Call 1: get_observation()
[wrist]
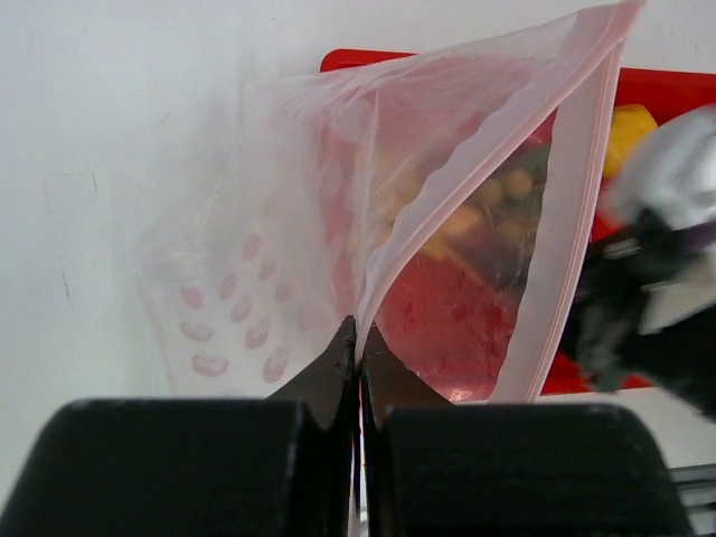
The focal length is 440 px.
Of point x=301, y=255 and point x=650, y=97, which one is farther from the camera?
point x=650, y=97
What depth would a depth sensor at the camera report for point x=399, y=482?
33 millimeters
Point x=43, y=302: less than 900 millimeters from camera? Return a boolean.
true
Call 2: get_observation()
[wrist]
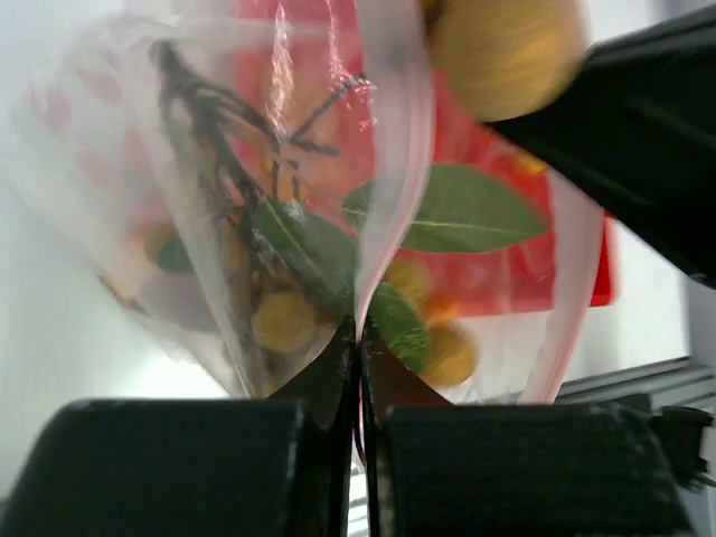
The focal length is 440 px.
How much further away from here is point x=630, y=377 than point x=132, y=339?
421 millimeters
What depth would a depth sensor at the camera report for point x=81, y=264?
234 millimeters
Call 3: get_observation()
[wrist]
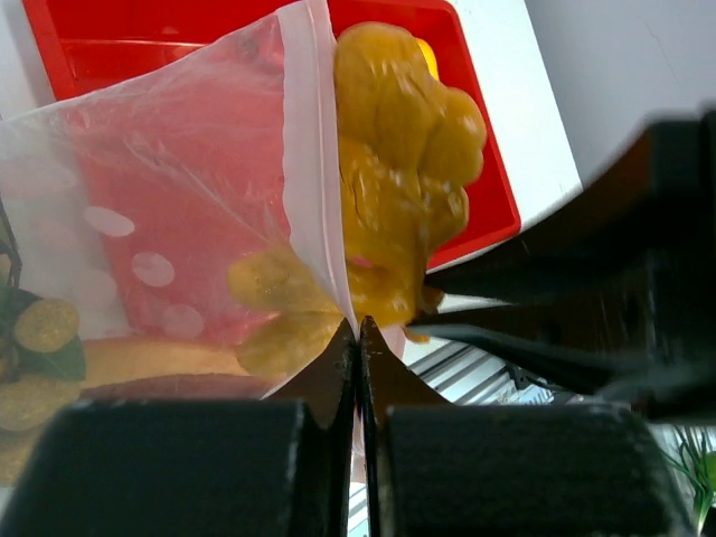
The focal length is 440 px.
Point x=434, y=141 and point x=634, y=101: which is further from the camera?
point x=634, y=101
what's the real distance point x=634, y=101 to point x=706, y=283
815 millimeters
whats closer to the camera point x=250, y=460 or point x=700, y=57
point x=250, y=460
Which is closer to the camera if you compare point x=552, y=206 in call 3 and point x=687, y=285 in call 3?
point x=687, y=285 in call 3
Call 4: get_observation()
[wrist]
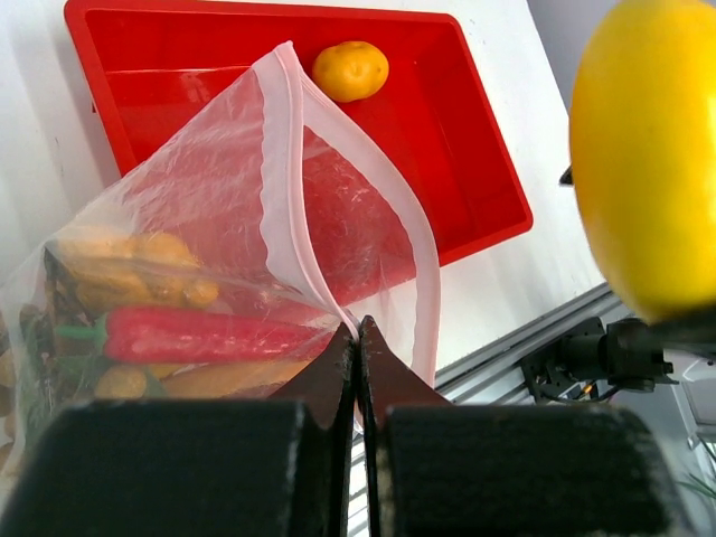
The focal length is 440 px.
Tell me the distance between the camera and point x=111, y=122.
315 millimeters
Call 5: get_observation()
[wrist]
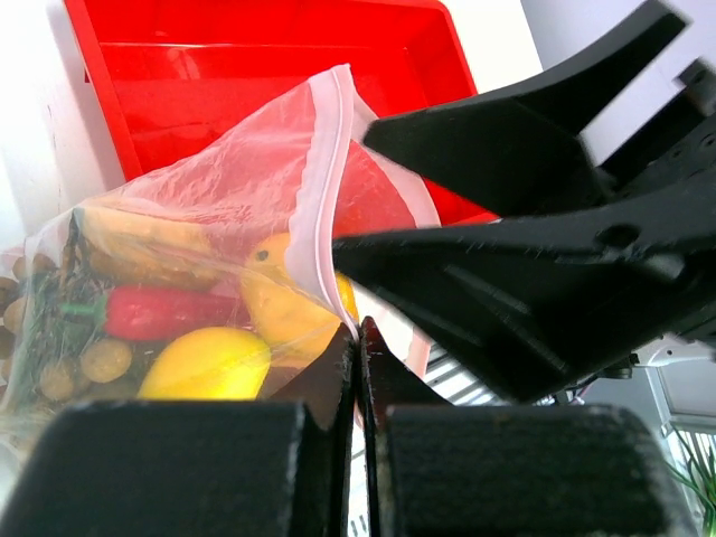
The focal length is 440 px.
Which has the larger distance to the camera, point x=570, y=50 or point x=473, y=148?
point x=570, y=50
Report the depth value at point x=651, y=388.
796 millimeters
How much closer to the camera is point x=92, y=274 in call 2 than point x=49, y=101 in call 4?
123 millimeters
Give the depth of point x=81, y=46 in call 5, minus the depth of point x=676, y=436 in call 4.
-424 millimeters
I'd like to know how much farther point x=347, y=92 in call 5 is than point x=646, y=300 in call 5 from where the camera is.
33 millimeters
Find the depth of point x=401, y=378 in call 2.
91 millimeters
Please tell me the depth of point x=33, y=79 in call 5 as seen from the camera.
359 millimeters
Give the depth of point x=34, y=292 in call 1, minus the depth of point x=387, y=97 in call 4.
-183 millimeters
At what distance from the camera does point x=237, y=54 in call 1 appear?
424 millimeters
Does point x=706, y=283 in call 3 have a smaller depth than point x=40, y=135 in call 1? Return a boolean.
true
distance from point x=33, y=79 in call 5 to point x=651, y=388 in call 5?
1008 millimeters
